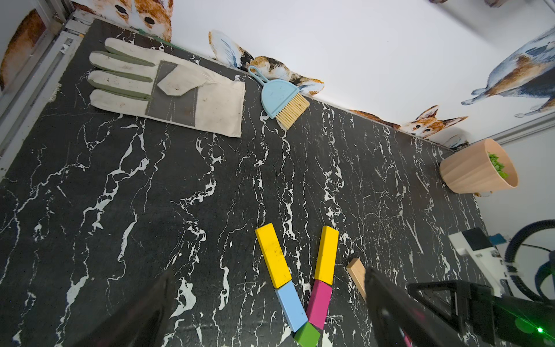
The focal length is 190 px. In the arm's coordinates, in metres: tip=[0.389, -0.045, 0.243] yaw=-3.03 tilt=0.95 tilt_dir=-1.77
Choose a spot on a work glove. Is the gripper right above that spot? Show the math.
Work glove: pixel (147, 83)
Where the gripper would land: (210, 267)
Offset right in the picture ≈ -0.140 m
Offset up in the picture ≈ 0.269 m
Picture right, in the arm's axes = (cos(yaw), sin(yaw)) = (cos(-3.03), sin(-3.03)) = (-0.994, -0.111)
Picture up, in the arm's axes = (-sin(yaw), cos(yaw)) = (0.111, -0.994)
Move = offset right × picture right + offset up × picture up = -0.140 × (-0.994, -0.111) + 0.269 × (0.111, -0.994) = (0.169, -0.252) m
New position = tip + move = (0.389, -0.045) + (0.169, -0.252) = (0.558, -0.297) m
Length of the move = √(0.169² + (-0.252)²) = 0.303 m
Lined up (within 0.02 m)? 0.303 ≥ 0.02, so no
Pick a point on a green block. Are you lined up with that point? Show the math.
Green block: pixel (307, 335)
Where the gripper would land: (210, 267)
Offset right in the picture ≈ 0.148 m
Offset up in the picture ≈ -0.088 m
Picture right, in the arm's axes = (cos(yaw), sin(yaw)) = (cos(-3.03), sin(-3.03)) = (-0.994, -0.111)
Picture up, in the arm's axes = (-sin(yaw), cos(yaw)) = (0.111, -0.994)
Move = offset right × picture right + offset up × picture up = 0.148 × (-0.994, -0.111) + (-0.088) × (0.111, -0.994) = (-0.157, 0.071) m
New position = tip + move = (0.389, -0.045) + (-0.157, 0.071) = (0.232, 0.026) m
Length of the move = √((-0.157)² + 0.071²) = 0.172 m
Lined up (within 0.02 m)? 0.172 ≥ 0.02, so no
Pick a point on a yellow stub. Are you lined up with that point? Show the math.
Yellow stub: pixel (266, 236)
Where the gripper would land: (210, 267)
Offset right in the picture ≈ 0.082 m
Offset up in the picture ≈ 0.042 m
Picture right, in the arm's axes = (cos(yaw), sin(yaw)) = (cos(-3.03), sin(-3.03)) = (-0.994, -0.111)
Picture up, in the arm's axes = (-sin(yaw), cos(yaw)) = (0.111, -0.994)
Move = offset right × picture right + offset up × picture up = 0.082 × (-0.994, -0.111) + 0.042 × (0.111, -0.994) = (-0.077, -0.051) m
New position = tip + move = (0.389, -0.045) + (-0.077, -0.051) = (0.312, -0.096) m
Length of the move = √((-0.077)² + (-0.051)²) = 0.092 m
Lined up (within 0.02 m)? 0.092 ≥ 0.02, so no
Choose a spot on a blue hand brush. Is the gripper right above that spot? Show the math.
Blue hand brush: pixel (284, 104)
Where the gripper would land: (210, 267)
Offset right in the picture ≈ 0.122 m
Offset up in the picture ≈ 0.312 m
Picture right, in the arm's axes = (cos(yaw), sin(yaw)) = (cos(-3.03), sin(-3.03)) = (-0.994, -0.111)
Picture up, in the arm's axes = (-sin(yaw), cos(yaw)) = (0.111, -0.994)
Move = offset right × picture right + offset up × picture up = 0.122 × (-0.994, -0.111) + 0.312 × (0.111, -0.994) = (-0.087, -0.324) m
New position = tip + move = (0.389, -0.045) + (-0.087, -0.324) = (0.302, -0.369) m
Length of the move = √((-0.087)² + (-0.324)²) = 0.335 m
Lined up (within 0.02 m)? 0.335 ≥ 0.02, so no
